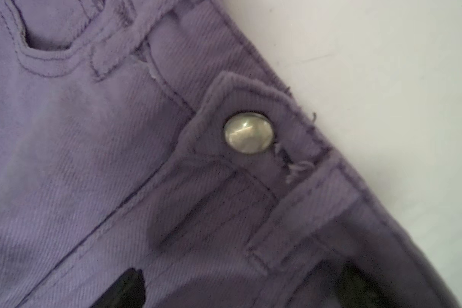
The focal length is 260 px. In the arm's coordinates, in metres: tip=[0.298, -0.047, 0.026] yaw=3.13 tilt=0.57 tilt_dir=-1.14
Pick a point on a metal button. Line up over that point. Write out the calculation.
Metal button: pixel (248, 132)
Going straight down, the gripper lands at: (245, 278)
Gap right in the picture ≈ 0.003 m
Gap up in the picture ≈ 0.051 m
Picture right, in the arm's axes = (cos(yaw), sin(yaw)) = (cos(3.13), sin(3.13)) = (-1.000, 0.012)
Picture up, in the arm's axes = (-sin(yaw), cos(yaw)) = (-0.012, -1.000)
Move = gap right × picture right + gap up × picture up = 0.003 × (-1.000, 0.012) + 0.051 × (-0.012, -1.000) = (-0.004, -0.051) m
New position = tip + move = (0.298, -0.047) + (-0.004, -0.051) = (0.294, -0.098) m
Length of the move = √((-0.004)² + (-0.051)²) = 0.051 m
Lined up already (within 0.02 m)? 0.051 ≥ 0.02, so no
